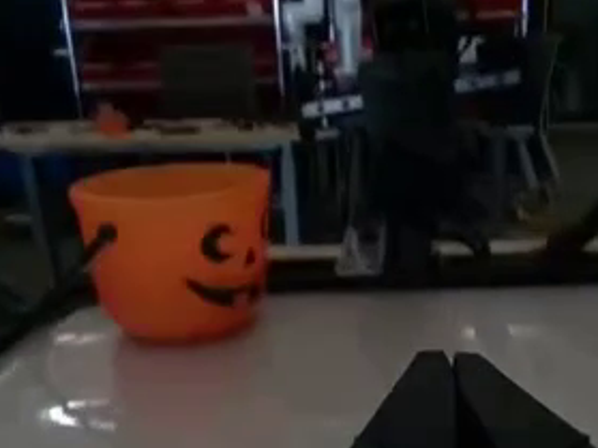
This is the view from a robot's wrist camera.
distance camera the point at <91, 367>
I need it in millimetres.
591 mm
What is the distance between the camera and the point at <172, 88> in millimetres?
3603 mm
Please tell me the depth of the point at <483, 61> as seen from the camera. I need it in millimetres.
534 mm
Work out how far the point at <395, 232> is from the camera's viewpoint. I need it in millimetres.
708 mm
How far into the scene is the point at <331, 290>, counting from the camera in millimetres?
728 mm
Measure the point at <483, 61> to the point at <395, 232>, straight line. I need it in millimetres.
225 mm
